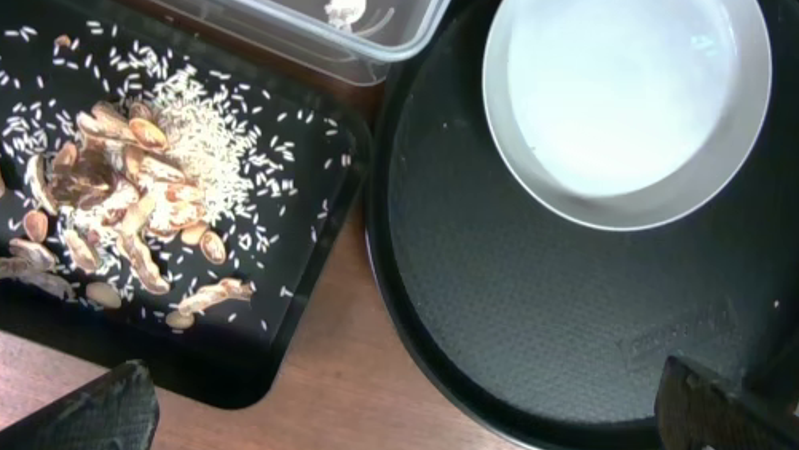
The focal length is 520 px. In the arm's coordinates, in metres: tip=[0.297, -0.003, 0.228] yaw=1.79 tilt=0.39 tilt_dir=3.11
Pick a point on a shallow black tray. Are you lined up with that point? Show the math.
Shallow black tray: at (212, 363)
Spot straight below the gripper: (373, 229)
Error right in the image ≈ -0.099 m
Error up in the image ≈ -0.086 m
Image right, in the arm's axes = (cos(yaw), sin(yaw)) = (cos(1.79), sin(1.79)) = (-0.217, 0.976)
Image up, in the arm's axes = (-sin(yaw), cos(yaw)) = (-0.976, -0.217)
Move = error right · image right + error up · image up = -0.099 · (-0.217, 0.976) + (-0.086) · (-0.976, -0.217) = (0.105, -0.078) m
New position = tip + move = (0.297, -0.003) + (0.105, -0.078) = (0.402, -0.081) m
Distance to move = √(0.105² + (-0.078)²) = 0.131 m
Lined up (within 0.02 m)? 0.131 ≥ 0.02, so no
